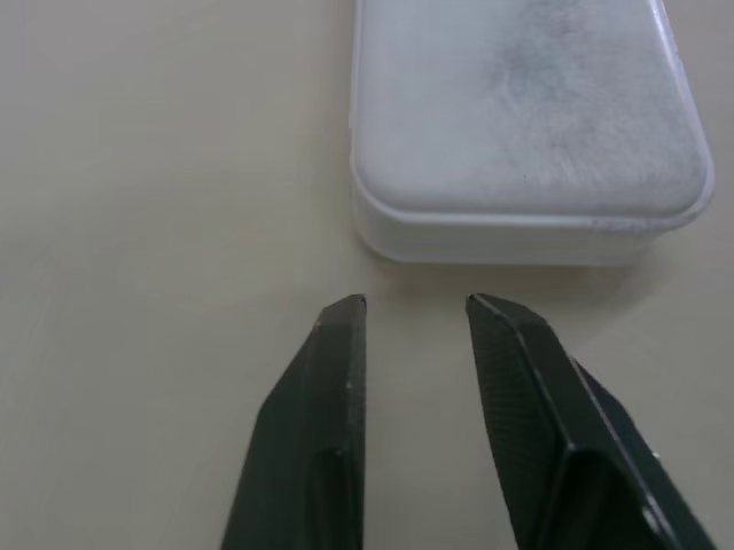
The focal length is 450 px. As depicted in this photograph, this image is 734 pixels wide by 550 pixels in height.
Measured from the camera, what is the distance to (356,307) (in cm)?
8.6

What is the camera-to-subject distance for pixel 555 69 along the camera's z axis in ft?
0.365

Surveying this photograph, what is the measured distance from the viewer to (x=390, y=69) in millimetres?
109

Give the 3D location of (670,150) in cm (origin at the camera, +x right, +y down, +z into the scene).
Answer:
(6.8, -2.8, 10.0)

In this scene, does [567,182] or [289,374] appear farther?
[567,182]

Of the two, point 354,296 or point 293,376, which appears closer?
point 293,376

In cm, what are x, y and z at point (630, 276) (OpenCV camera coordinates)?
(7.3, 0.0, 12.4)

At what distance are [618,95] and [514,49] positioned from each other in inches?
1.08

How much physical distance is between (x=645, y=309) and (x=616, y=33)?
72 mm

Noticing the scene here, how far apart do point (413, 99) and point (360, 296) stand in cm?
5.0

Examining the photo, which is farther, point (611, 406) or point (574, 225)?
point (574, 225)

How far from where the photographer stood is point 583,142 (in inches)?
4.02

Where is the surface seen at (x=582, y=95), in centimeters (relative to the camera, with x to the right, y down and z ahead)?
(5.2, -4.4, 10.8)

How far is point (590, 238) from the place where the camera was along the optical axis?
104 millimetres

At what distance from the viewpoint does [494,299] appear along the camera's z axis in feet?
0.301

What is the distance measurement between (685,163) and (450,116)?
5.3cm

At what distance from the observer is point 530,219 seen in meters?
0.100

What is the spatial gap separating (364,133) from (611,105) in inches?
2.32

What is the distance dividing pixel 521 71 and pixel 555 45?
0.037 feet

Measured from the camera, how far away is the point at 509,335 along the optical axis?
2.88 inches

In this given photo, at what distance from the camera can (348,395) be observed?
6.2 centimetres
